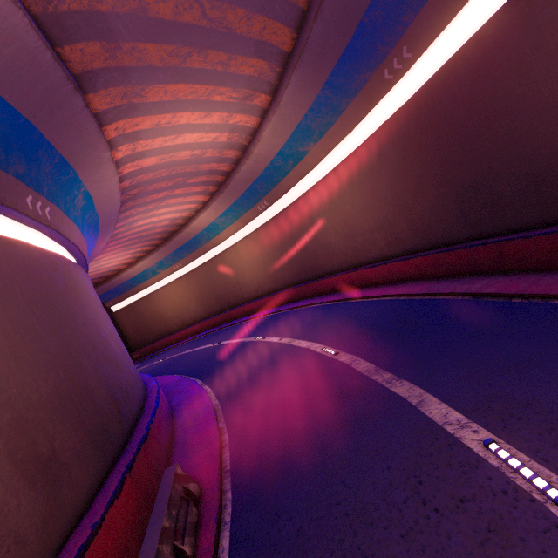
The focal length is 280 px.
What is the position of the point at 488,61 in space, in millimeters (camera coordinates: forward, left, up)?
(8367, -6288, 6524)

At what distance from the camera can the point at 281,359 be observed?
12922mm

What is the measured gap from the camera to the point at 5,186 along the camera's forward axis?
23.6ft

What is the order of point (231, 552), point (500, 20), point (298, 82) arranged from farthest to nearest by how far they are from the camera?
point (298, 82) > point (500, 20) > point (231, 552)

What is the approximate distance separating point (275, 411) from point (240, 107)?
13953 mm

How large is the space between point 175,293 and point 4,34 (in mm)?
32527

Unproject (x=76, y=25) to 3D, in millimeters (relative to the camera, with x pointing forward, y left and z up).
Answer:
(7133, 5182, 6475)

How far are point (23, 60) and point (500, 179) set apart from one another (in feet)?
45.5

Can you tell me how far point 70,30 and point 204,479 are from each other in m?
11.8

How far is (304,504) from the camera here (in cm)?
507

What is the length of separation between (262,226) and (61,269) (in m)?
17.6

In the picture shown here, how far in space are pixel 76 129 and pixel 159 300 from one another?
31.3 metres

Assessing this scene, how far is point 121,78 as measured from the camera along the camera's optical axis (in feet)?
30.6

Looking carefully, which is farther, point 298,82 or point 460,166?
point 298,82

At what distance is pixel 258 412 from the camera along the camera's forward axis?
9109 millimetres

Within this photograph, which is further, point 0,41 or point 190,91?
point 190,91

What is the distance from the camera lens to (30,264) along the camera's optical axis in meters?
7.56

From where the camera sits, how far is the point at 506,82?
8.22 meters

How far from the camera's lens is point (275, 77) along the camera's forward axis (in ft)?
41.2

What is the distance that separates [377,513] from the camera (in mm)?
4328

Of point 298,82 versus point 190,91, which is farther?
point 298,82

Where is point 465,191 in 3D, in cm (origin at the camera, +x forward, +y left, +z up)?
(1090, -727, 342)

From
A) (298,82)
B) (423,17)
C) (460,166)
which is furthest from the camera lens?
(298,82)
